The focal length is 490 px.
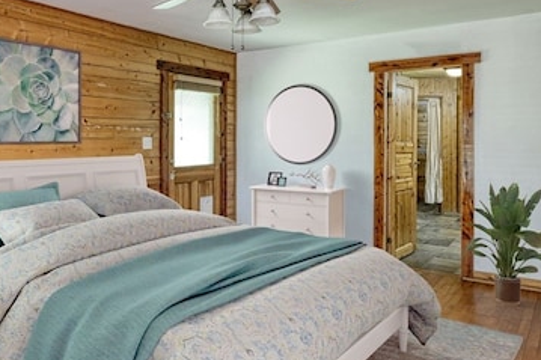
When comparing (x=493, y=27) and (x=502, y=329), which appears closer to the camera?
(x=502, y=329)

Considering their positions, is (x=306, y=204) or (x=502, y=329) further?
(x=306, y=204)

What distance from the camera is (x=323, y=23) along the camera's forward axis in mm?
4517

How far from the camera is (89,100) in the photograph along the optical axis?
4176 millimetres

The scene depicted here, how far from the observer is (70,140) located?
4.02 m

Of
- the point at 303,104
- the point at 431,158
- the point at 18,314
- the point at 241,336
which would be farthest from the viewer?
the point at 431,158

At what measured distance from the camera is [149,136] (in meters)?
4.84

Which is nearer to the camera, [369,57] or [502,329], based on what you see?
[502,329]

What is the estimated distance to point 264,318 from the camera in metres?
1.91

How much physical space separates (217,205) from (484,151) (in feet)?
9.53

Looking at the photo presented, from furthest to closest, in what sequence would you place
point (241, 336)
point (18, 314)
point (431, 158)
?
point (431, 158) > point (18, 314) > point (241, 336)

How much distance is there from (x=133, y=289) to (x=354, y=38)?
398cm

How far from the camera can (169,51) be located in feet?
16.5

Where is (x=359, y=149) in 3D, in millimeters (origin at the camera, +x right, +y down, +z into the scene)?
(938, -337, 5307)

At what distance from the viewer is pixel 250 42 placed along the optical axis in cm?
542

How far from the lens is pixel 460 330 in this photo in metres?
3.57

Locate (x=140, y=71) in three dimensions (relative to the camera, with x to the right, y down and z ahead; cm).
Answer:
(-130, -109, 470)

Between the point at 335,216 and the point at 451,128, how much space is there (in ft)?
15.3

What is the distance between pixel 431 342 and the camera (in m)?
3.35

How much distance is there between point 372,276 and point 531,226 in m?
2.59

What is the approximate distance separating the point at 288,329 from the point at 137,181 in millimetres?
2801

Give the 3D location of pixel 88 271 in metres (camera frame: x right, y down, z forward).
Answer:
(-0.89, 0.44, 2.34)

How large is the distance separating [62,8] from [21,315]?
8.90ft
